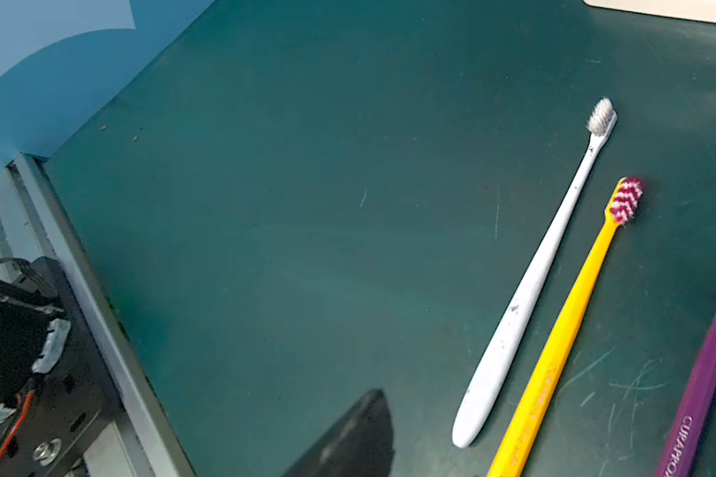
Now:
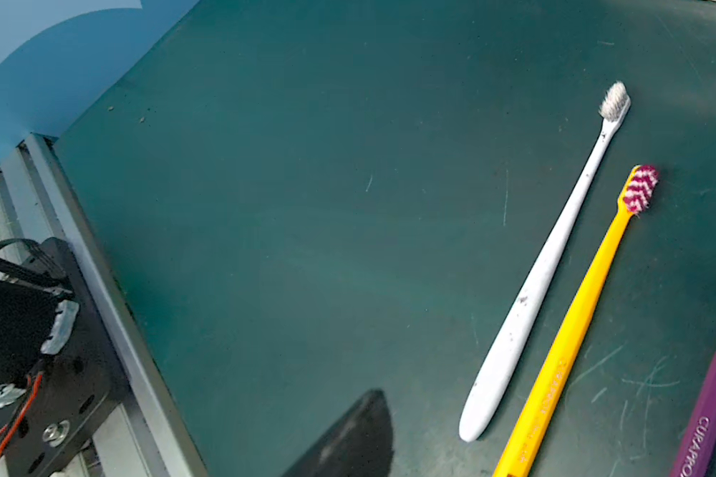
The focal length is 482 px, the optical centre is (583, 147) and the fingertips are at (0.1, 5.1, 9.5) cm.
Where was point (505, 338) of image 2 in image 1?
[497, 346]
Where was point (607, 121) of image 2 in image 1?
[595, 136]
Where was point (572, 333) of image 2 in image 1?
[562, 339]
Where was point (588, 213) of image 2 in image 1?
[576, 224]
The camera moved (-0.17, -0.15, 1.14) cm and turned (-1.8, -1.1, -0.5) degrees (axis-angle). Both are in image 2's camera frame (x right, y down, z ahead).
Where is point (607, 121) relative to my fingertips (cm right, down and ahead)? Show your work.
Same point in image 1: (595, 136)
Lens distortion: small
With the camera's turn undone = (595, 136) rotated by (1.8, 1.1, 0.5) degrees = (604, 121)
Parallax in x = 604 - 607 = -3 px, too small to triangulate
Estimated depth ≈ 28.1 cm
Right of the camera = (x - centre x) * depth / focal length = (607 - 583) * 28.1 / 482 = 1.4 cm
Down from the camera = (y - centre y) * depth / focal length = (121 - 147) * 28.1 / 482 = -1.5 cm
Offset = (right, down, depth) - fingertips = (1.4, -1.5, 28.1) - (0.1, 5.1, 9.5) = (1.3, -6.6, 18.6) cm
If I closed now, would that point be between the fingertips? no
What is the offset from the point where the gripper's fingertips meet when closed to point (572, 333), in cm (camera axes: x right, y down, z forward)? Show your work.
Same point in image 1: (562, 339)
Lens distortion: small
With the camera's turn undone = (562, 339) rotated by (1.8, 1.1, 0.5) degrees = (570, 321)
Parallax in y = 321 - 333 = -12 px
Pixels from centre = 321 - 147 = 174 px
Depth = (focal length * move down - pixels from centre * move ahead) / parallax = (482 * (-0.15) - 174 * 1.14) / (-12) = (-72.3 - 198.36) / (-12) = -270.66 / (-12) = 22.6 cm
Right of the camera ≈ -0.5 cm
Down from the camera ≈ 8.1 cm
Offset = (right, down, depth) - fingertips = (-0.5, 8.1, 22.6) - (0.1, 5.1, 9.5) = (-0.6, 3.0, 13.1) cm
If I closed now, would that point be between the fingertips? no
